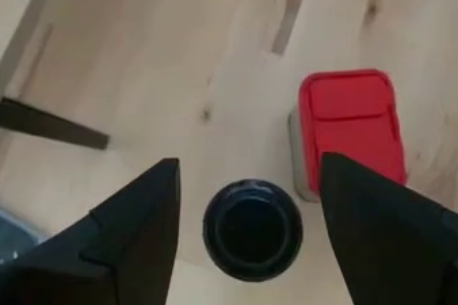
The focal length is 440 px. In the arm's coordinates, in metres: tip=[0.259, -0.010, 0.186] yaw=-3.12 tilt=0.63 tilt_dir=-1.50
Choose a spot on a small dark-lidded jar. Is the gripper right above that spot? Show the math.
Small dark-lidded jar: pixel (254, 229)
Where the gripper would land: (240, 201)
Offset right in the picture ≈ 0.006 m
Offset up in the picture ≈ -0.012 m
Picture right, in the arm's axes = (cos(yaw), sin(yaw)) = (cos(-3.12), sin(-3.12)) = (-1.000, -0.022)
Picture up, in the arm's axes = (-sin(yaw), cos(yaw)) = (0.022, -1.000)
Move = offset right × picture right + offset up × picture up = 0.006 × (-1.000, -0.022) + (-0.012) × (0.022, -1.000) = (-0.006, 0.012) m
Target = tip + move = (0.259, -0.010) + (-0.006, 0.012) = (0.253, 0.002) m
Length of the move = √((-0.006)² + 0.012²) = 0.013 m
Lined up (within 0.02 m)? 0.013 < 0.02, so yes
